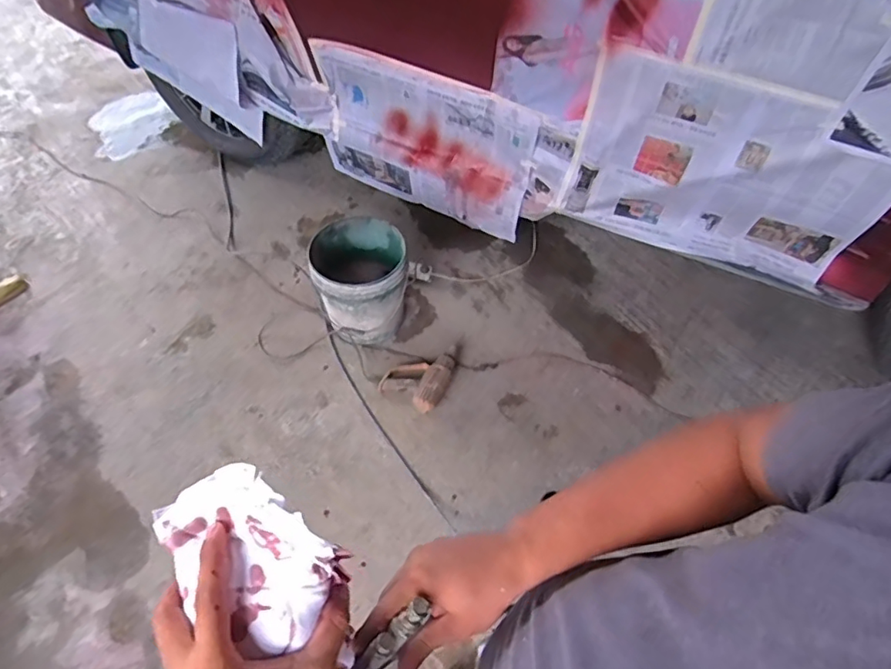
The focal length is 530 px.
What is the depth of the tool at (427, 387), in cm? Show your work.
Edge pixels: (458, 343), (422, 413)
True size across the line of sight: about 25.7 cm
Apparent size = sqrt((458 - 422)^2 + (413 - 343)^2) = 79 px
Distance from the camera = focal length * true size / apparent size = 530 * 25.7 / 79 = 172.4 cm
